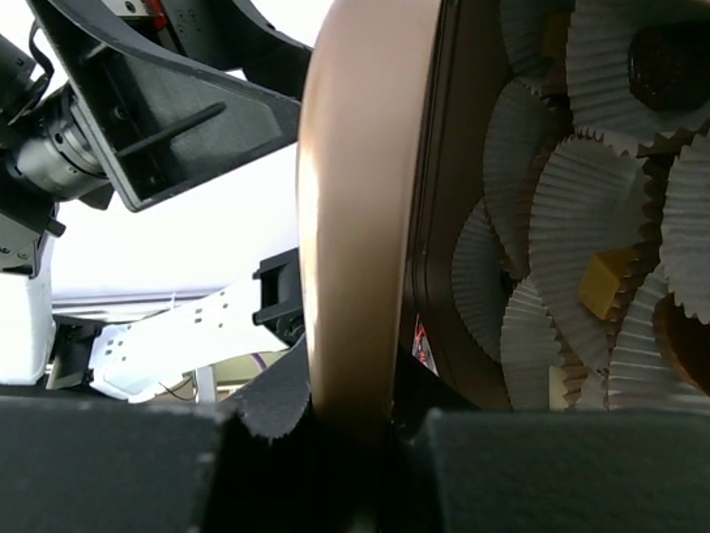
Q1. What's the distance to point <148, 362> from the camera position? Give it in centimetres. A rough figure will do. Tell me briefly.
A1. Along the camera's viewing axis, point <148, 362> is 47 cm out.

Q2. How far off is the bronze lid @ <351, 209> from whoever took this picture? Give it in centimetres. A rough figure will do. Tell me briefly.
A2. In camera coordinates, the bronze lid @ <351, 209> has a depth of 6 cm.

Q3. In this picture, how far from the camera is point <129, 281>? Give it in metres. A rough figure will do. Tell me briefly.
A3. Measured from the camera, point <129, 281> is 0.81 m away.

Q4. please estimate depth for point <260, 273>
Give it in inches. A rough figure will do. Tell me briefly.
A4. The estimated depth of point <260, 273> from the camera is 18 in.

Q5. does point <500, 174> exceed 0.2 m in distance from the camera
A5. yes

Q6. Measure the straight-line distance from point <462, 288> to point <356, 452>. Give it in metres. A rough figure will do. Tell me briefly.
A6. The distance separating point <462, 288> and point <356, 452> is roughly 0.22 m.

